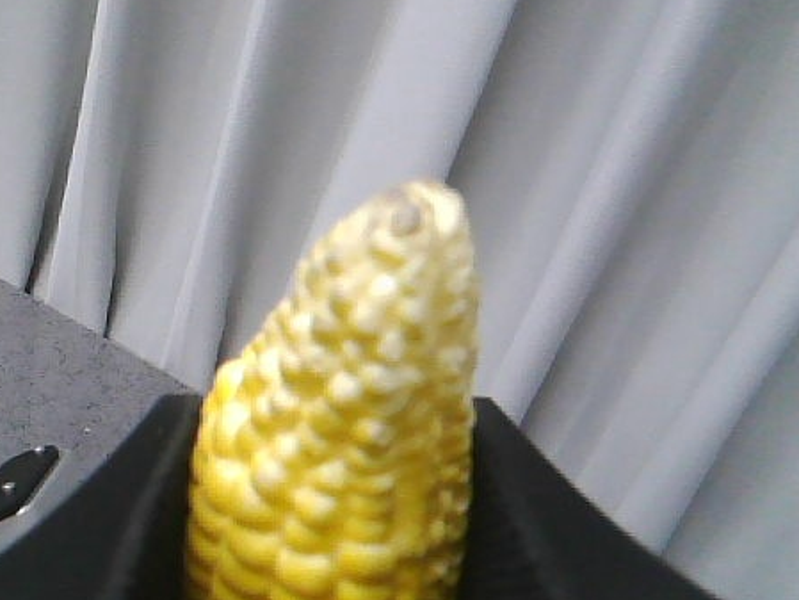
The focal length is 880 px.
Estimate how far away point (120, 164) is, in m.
0.736
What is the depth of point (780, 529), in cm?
61.6
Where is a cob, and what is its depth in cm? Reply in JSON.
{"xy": [331, 463], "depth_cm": 8.9}
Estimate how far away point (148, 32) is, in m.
0.671
